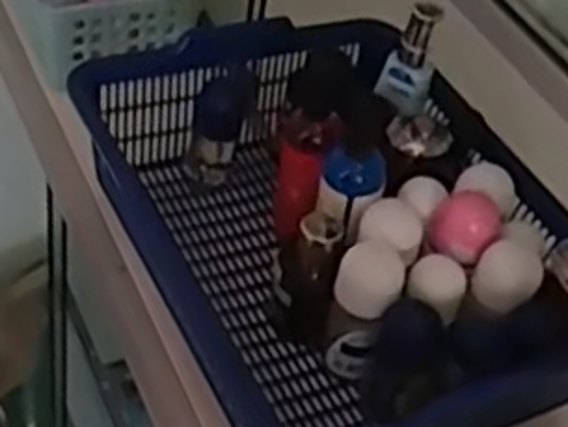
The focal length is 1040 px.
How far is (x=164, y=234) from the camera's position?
27.30 inches

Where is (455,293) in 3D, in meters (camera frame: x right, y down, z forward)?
(0.103, 0.048, 0.629)

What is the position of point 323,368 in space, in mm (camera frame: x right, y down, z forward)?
(25, 98, 664)

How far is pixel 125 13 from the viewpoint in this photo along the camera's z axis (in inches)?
31.05

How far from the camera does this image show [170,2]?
2.608 feet

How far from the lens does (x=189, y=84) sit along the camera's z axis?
2.408 feet

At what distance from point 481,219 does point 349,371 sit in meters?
0.126

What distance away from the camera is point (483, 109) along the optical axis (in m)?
0.736

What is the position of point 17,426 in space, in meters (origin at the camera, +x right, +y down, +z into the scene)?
(-0.410, 0.327, 1.596)

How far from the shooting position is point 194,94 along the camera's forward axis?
2.433ft

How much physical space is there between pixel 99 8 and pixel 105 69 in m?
0.090

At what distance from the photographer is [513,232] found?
65.1cm

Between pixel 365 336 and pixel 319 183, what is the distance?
0.330ft

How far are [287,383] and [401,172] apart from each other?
0.523ft

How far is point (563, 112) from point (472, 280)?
0.173 meters

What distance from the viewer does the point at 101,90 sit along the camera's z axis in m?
0.704

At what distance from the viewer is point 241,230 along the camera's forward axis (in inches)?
29.69
